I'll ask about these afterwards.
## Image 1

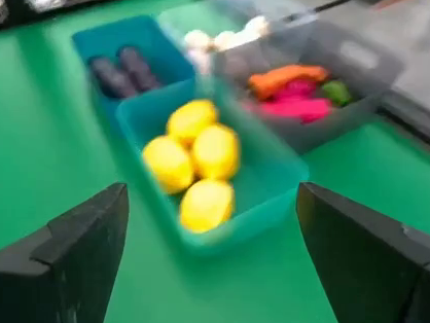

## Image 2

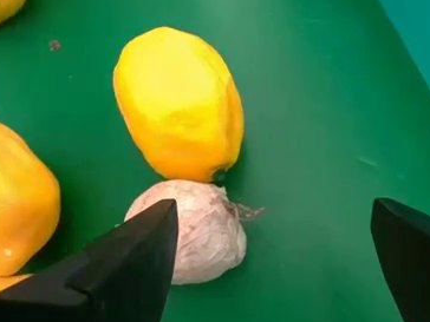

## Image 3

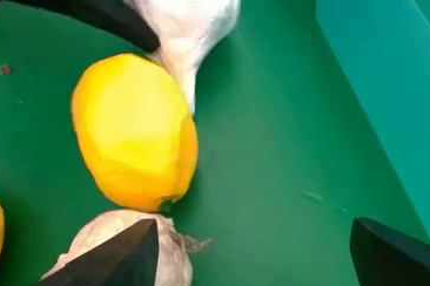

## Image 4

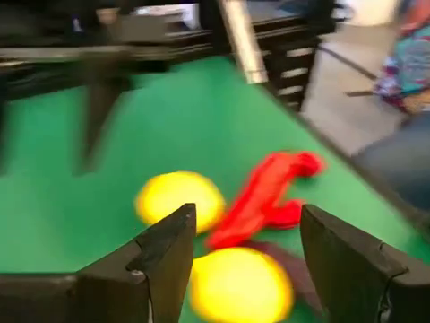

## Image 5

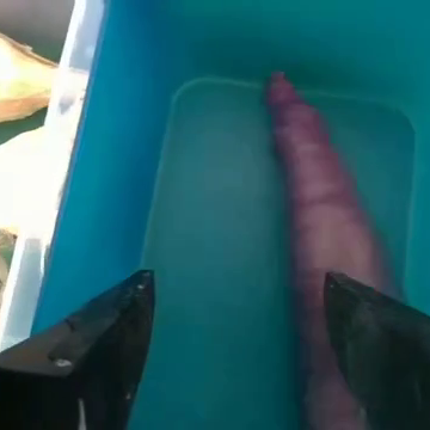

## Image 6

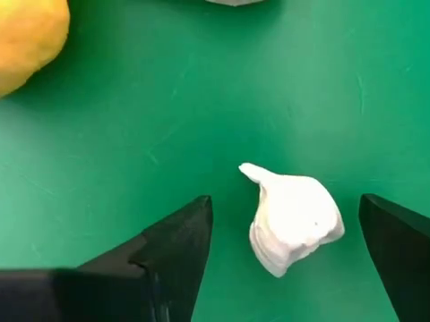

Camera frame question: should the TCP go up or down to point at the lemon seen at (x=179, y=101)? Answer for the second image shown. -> Up
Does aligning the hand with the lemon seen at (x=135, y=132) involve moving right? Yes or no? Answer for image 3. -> No
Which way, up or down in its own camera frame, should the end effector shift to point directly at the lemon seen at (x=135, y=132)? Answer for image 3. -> Up
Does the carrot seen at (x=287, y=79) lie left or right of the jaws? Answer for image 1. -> Right
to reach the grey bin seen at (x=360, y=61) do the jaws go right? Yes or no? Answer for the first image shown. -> Yes
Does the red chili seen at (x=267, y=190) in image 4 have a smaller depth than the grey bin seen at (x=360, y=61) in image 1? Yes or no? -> Yes
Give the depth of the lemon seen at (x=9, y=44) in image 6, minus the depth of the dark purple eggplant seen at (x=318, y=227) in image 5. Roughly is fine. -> -0.04 m
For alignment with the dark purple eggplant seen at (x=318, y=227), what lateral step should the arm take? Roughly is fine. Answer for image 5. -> 0.03 m to the right
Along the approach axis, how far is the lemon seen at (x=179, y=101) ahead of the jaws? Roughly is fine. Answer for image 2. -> Roughly 0.05 m
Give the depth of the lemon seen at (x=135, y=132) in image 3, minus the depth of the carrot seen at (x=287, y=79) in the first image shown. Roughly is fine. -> -0.32 m
